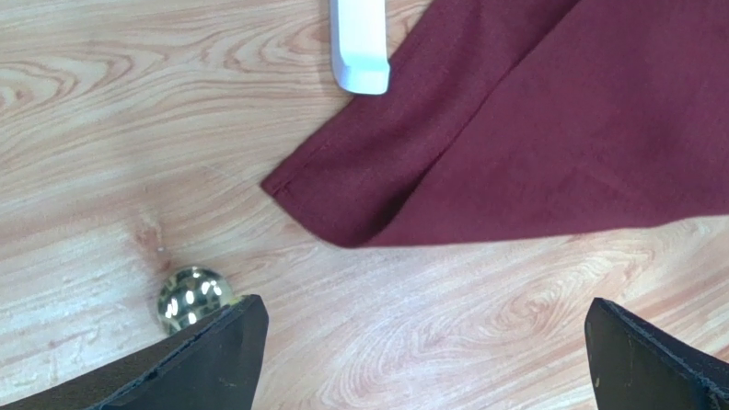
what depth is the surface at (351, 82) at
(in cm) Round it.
36 cm.

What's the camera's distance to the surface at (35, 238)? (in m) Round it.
0.32 m.

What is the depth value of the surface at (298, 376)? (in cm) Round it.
35 cm.

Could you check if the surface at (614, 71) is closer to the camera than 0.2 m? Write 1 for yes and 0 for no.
0

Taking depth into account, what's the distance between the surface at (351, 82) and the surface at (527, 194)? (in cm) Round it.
15 cm.

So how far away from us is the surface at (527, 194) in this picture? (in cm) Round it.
41 cm.

